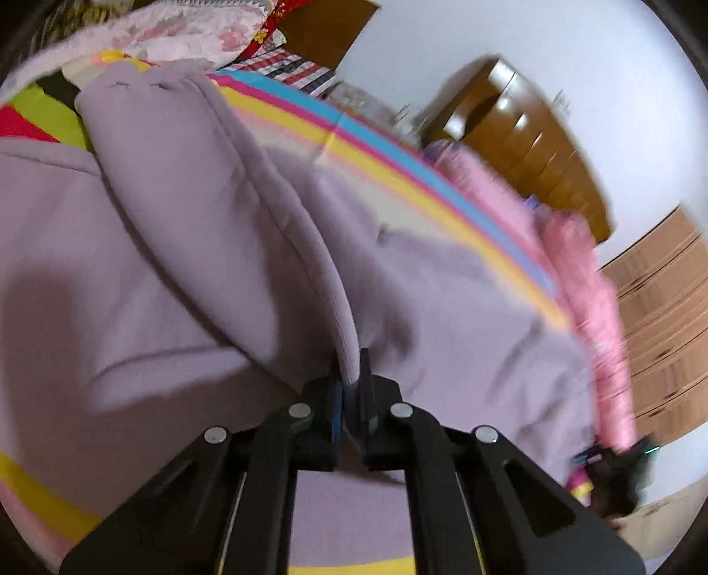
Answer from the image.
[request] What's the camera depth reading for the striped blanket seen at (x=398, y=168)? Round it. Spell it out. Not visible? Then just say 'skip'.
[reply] Fifteen inches.
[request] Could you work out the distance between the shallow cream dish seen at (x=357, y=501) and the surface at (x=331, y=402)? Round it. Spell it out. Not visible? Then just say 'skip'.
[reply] skip
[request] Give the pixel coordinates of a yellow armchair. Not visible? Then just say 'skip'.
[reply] skip
